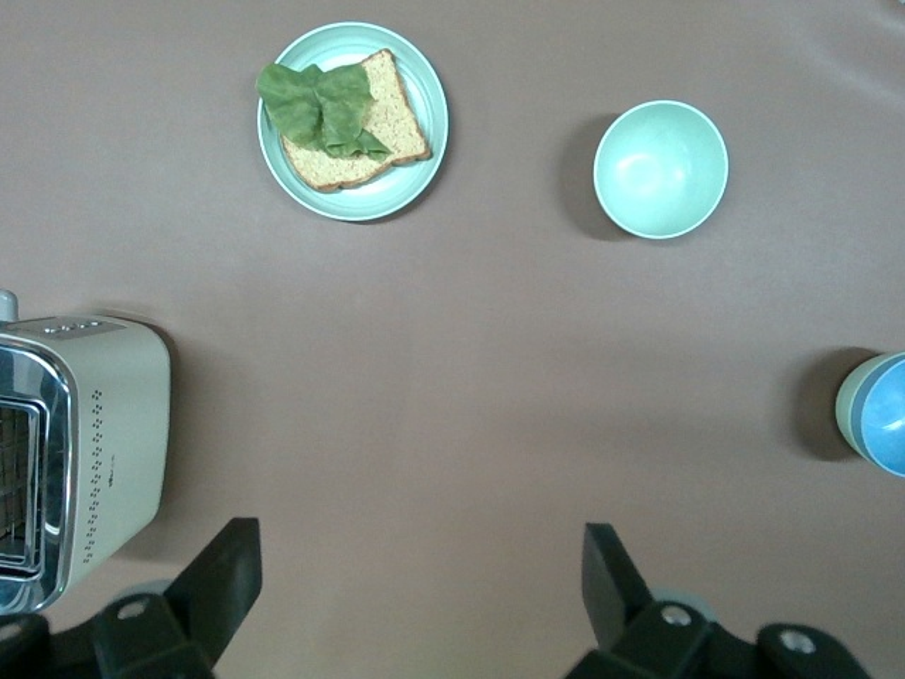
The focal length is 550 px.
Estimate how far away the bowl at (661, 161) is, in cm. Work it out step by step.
Physical size ~ 13.8 cm
Edges: (661, 101), (661, 238)
Size in pixels = 238 - 101 = 137 px
Depth = focal length * physical size / size in pixels = 550 * 13.8 / 137 = 55.4 cm
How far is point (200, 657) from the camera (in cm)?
8.6
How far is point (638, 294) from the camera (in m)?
0.62
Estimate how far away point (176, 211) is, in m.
0.61
